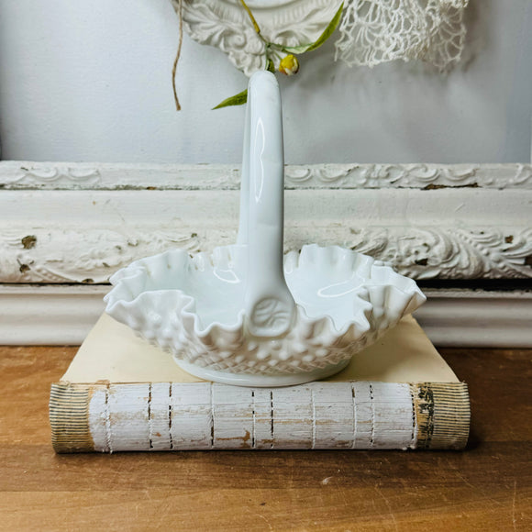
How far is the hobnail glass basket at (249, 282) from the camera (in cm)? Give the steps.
Edge pixels: (276, 79), (106, 313)
True size ≈ 18.2 cm
Size in pixels = sqrt((276 - 106)^2 + (313 - 79)^2) = 289 px
Focal length ≈ 510 px
Distance from the camera = focal length * true size / size in pixels = 510 * 18.2 / 289 = 32.1 cm
